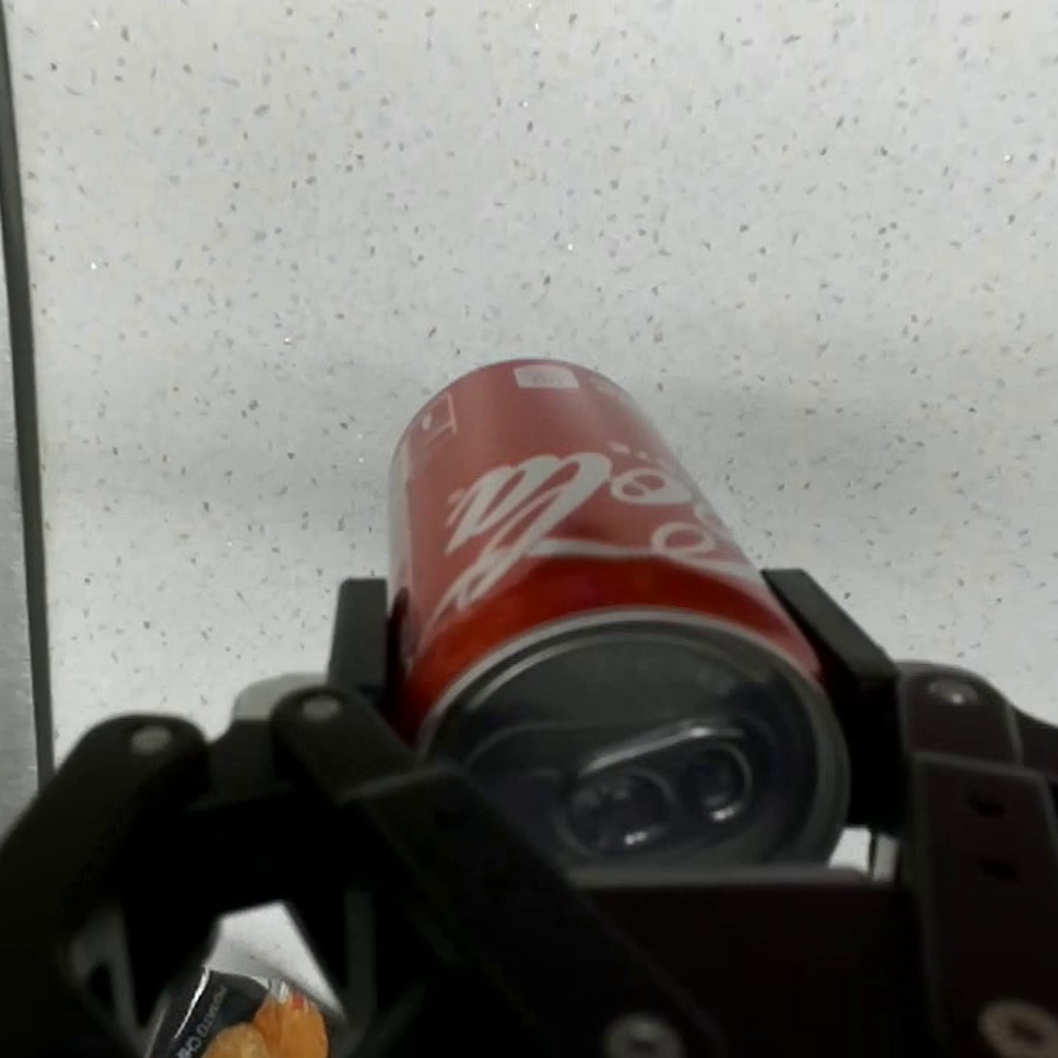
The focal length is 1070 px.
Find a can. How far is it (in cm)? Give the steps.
Location: (604, 673)
Edges: (393, 614), (786, 614)
Apparent size = 786 − 393 = 393 px
Real size ≈ 5.3 cm
Distance = focal length × real size ÷ apparent size = 1070 × 5.3 ÷ 393 = 14.4 cm
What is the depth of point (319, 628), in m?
0.40
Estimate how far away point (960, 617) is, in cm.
38.8
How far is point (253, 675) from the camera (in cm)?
40.4
